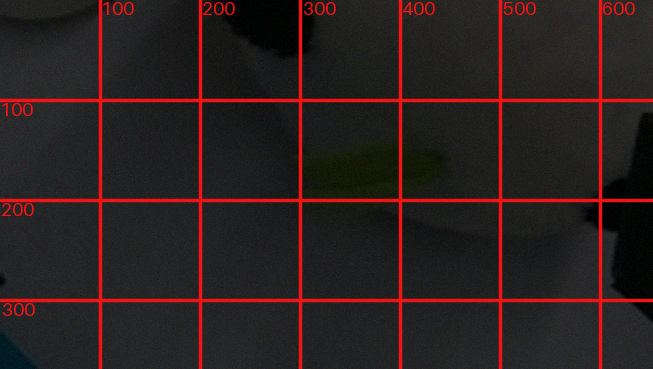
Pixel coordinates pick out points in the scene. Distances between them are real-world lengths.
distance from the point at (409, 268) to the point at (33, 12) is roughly 5.1 inches
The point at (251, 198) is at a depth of 8.5 inches.
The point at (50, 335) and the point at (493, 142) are 4.4 inches apart.
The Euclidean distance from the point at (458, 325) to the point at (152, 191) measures 3.5 inches.
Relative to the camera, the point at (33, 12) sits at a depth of 8.2 inches.
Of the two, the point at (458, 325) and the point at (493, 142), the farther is the point at (458, 325).
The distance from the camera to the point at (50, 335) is 7.2 inches.
